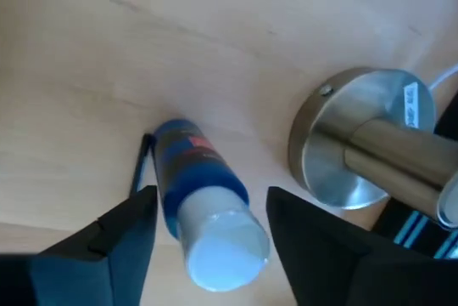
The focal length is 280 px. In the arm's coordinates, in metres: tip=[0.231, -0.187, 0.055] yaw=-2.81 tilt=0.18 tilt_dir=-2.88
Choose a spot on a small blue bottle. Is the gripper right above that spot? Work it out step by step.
Small blue bottle: at (203, 200)
Where the gripper would land: (216, 198)
Offset right in the image ≈ -0.009 m
Offset up in the image ≈ 0.011 m
Image right, in the arm's axes = (cos(yaw), sin(yaw)) = (cos(-2.81), sin(-2.81)) = (-0.946, -0.326)
Image up, in the arm's axes = (-sin(yaw), cos(yaw)) = (0.326, -0.946)
Move = offset right × image right + offset up × image up = -0.009 × (-0.946, -0.326) + 0.011 × (0.326, -0.946) = (0.012, -0.007) m
Target = tip + move = (0.231, -0.187) + (0.012, -0.007) = (0.243, -0.194) m
Distance to move = √(0.012² + (-0.007)²) = 0.014 m
Lined up (within 0.02 m)? 0.014 < 0.02, so yes
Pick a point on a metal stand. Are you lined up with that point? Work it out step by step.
Metal stand: at (369, 144)
Where the gripper would land: (216, 198)
Offset right in the image ≈ 0.103 m
Offset up in the image ≈ 0.002 m
Image right, in the arm's axes = (cos(yaw), sin(yaw)) = (cos(-2.81), sin(-2.81)) = (-0.946, -0.326)
Image up, in the arm's axes = (-sin(yaw), cos(yaw)) = (0.326, -0.946)
Move = offset right × image right + offset up × image up = 0.103 × (-0.946, -0.326) + 0.002 × (0.326, -0.946) = (-0.097, -0.035) m
Target = tip + move = (0.231, -0.187) + (-0.097, -0.035) = (0.134, -0.222) m
Distance to move = √((-0.097)² + (-0.035)²) = 0.103 m
Lined up (within 0.02 m)? 0.103 ≥ 0.02, so no
